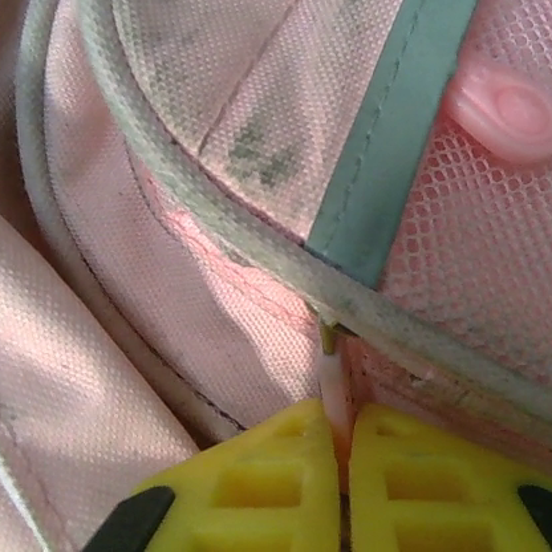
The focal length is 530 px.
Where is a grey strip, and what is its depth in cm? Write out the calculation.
Position in the image: (352, 234)
Endpoints: (373, 77), (440, 102)
Span in the image = sqrt((440 - 373)**2 + (102 - 77)**2) = 72 px
True span ~ 1.1 cm
Depth = focal length * true span / span in the image = 530 * 1.1 / 72 = 8.1 cm
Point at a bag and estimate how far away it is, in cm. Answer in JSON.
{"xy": [178, 147], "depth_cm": 7.6}
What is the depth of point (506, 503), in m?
0.059
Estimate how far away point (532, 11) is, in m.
0.095
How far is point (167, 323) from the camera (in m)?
0.090
